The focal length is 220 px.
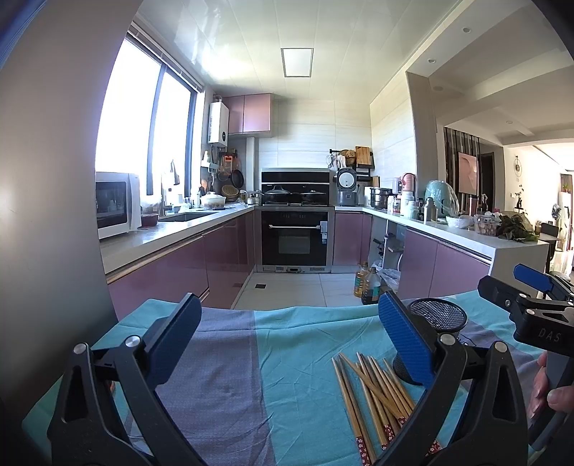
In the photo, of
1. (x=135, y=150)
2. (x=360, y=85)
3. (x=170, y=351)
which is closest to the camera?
(x=170, y=351)

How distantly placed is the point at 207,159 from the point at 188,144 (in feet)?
0.93

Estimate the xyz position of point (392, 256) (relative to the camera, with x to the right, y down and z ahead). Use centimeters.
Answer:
(85.5, 20.2, 169.1)

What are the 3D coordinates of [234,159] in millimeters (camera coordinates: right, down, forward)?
(-712, -943, 2726)

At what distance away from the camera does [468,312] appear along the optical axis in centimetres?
33.1

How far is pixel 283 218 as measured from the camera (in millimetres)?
2409

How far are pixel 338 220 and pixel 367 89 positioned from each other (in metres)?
1.67

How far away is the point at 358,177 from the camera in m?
2.71

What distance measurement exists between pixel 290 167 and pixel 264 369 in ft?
9.03

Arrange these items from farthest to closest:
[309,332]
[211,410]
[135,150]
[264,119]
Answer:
1. [264,119]
2. [135,150]
3. [309,332]
4. [211,410]

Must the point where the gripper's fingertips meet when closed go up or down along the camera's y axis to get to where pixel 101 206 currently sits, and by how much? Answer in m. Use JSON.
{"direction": "up", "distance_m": 0.125}

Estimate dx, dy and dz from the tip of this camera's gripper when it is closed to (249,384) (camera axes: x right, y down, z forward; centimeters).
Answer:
(-4.9, 15.5, 9.3)

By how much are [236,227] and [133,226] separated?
1.10 metres

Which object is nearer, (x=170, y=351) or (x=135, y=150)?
(x=170, y=351)

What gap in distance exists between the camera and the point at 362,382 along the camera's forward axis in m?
0.22

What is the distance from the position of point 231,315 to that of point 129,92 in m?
1.63

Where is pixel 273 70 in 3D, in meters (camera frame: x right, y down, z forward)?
(-0.167, -1.670, 1.839)

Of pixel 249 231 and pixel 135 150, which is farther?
pixel 249 231

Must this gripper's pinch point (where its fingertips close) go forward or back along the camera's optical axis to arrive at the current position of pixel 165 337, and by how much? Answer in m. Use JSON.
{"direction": "back", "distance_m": 0.060}

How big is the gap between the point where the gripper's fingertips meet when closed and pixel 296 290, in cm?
203.8

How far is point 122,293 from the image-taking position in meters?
0.47

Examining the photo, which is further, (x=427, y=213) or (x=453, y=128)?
(x=453, y=128)

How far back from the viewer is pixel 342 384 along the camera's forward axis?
22.4 cm

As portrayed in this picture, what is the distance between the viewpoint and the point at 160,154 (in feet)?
5.27

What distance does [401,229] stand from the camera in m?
1.51

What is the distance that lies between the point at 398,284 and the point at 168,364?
65.27 inches

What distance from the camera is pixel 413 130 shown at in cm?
157.5
